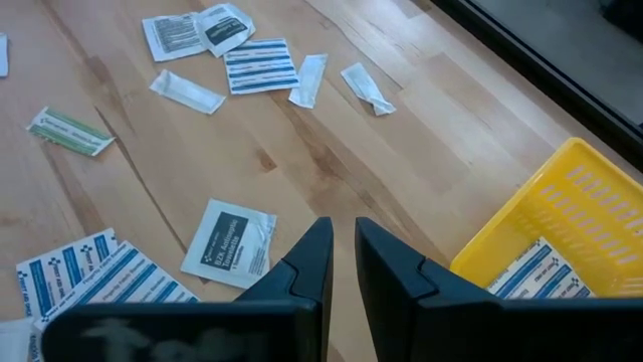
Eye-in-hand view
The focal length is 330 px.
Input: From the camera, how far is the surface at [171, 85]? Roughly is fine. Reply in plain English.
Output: Maybe 27 cm.
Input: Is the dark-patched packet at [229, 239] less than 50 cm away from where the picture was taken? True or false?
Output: true
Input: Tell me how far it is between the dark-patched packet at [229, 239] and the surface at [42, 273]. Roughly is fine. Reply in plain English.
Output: Roughly 11 cm in a straight line.
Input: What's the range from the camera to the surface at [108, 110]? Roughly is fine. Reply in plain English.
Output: Somewhere near 25 cm.
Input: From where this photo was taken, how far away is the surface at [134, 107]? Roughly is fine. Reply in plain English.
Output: Depth: 26 cm.
